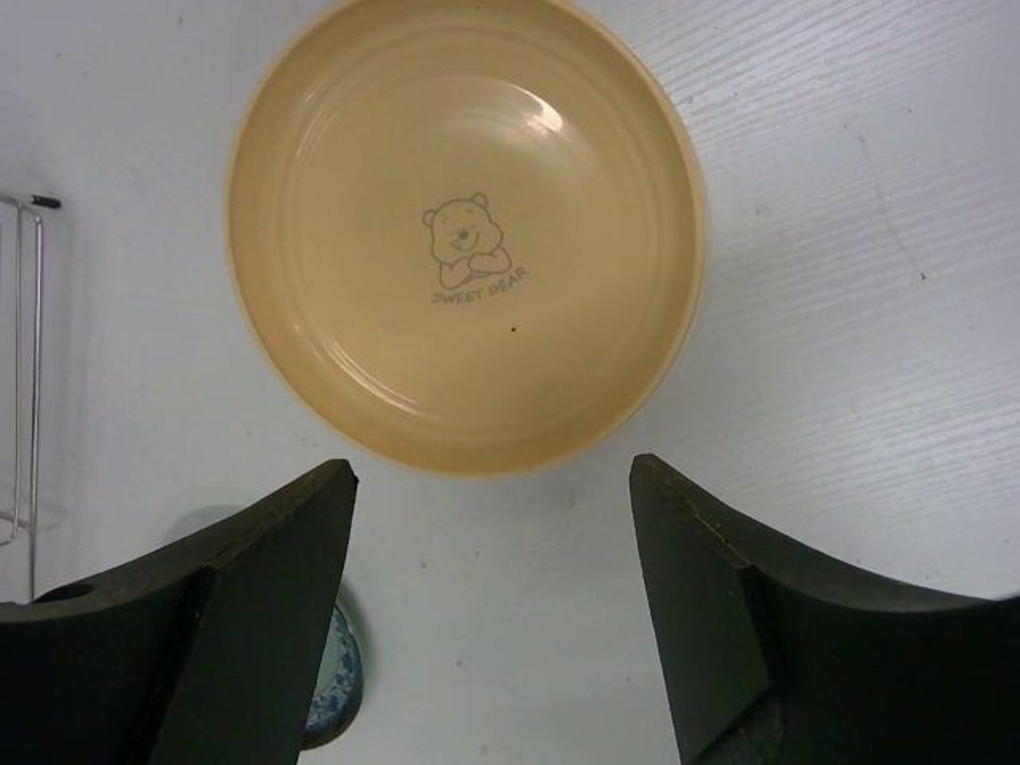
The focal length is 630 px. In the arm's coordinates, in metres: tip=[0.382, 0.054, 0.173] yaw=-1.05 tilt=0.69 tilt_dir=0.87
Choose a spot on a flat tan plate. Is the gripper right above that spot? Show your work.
Flat tan plate: pixel (462, 239)
Spot straight below the gripper: (585, 362)
Gap right in the image ≈ -0.054 m
Gap up in the image ≈ 0.053 m
Image right, in the arm's axes = (cos(yaw), sin(yaw)) = (cos(-1.05), sin(-1.05)) = (0.498, -0.867)
Image up, in the arm's axes = (-sin(yaw), cos(yaw)) = (0.867, 0.498)
Move = gap right · image right + gap up · image up = -0.054 · (0.498, -0.867) + 0.053 · (0.867, 0.498) = (0.019, 0.073) m
Goal = tip + move = (0.382, 0.054) + (0.019, 0.073) = (0.401, 0.127) m
Distance to move = √(0.019² + 0.073²) = 0.075 m
Lined up (within 0.02 m)? 0.075 ≥ 0.02, so no
